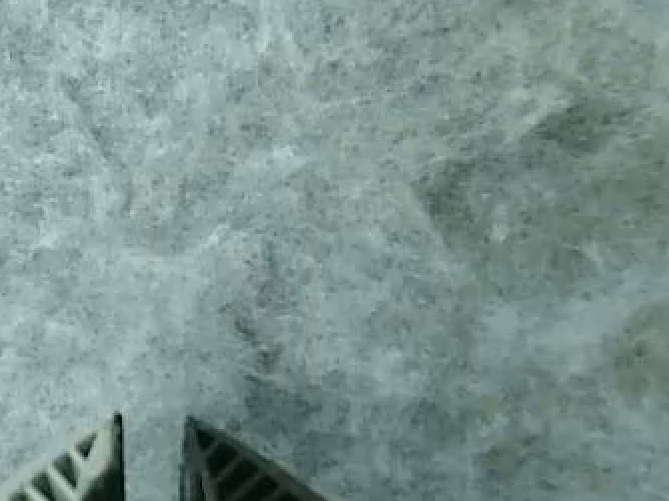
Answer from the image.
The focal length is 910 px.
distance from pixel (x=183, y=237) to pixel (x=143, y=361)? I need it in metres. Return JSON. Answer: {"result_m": 0.021}
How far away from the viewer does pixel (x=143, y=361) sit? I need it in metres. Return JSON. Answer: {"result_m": 0.138}
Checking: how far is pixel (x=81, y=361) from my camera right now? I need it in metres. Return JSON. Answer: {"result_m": 0.137}
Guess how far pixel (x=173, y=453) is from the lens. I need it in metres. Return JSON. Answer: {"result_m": 0.136}
